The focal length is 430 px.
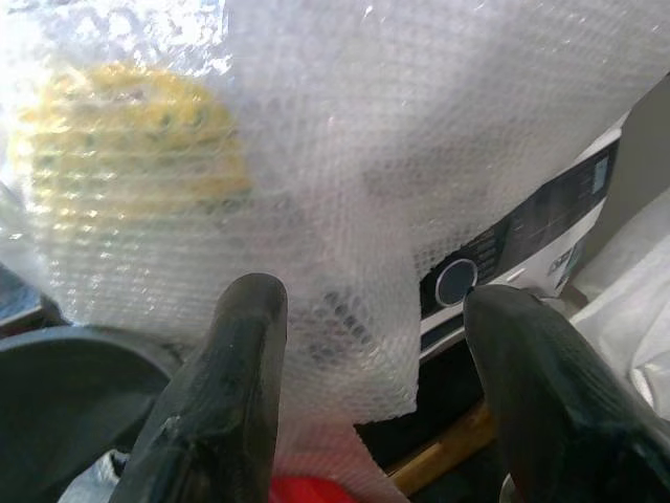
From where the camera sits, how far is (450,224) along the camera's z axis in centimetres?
30.7

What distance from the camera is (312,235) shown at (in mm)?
177

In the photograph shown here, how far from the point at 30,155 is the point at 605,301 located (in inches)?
24.46

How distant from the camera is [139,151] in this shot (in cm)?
14.2

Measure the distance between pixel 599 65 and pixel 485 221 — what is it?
12.5 centimetres

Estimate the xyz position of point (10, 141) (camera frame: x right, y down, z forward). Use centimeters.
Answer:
(-10.9, -3.7, 13.9)

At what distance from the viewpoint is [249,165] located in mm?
150

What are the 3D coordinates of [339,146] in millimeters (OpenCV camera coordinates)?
(0, -44, 177)

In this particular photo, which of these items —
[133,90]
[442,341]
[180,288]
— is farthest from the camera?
[442,341]

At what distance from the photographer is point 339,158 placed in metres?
0.178

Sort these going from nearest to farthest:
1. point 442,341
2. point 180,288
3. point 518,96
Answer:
1. point 180,288
2. point 518,96
3. point 442,341

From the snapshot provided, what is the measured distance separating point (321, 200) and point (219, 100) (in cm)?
5.7

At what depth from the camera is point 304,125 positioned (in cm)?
15.8

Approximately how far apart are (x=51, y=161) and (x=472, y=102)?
0.616 feet

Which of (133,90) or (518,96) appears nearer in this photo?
(133,90)

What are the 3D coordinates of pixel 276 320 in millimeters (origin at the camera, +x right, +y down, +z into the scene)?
(-12, 13, 83)

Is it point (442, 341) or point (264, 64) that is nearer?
point (264, 64)

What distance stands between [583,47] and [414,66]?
121 mm

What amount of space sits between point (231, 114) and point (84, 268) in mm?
100

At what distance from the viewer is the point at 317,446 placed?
342mm

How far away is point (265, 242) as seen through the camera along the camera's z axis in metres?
0.172

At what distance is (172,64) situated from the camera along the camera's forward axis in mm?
134

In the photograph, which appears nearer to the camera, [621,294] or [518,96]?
[518,96]
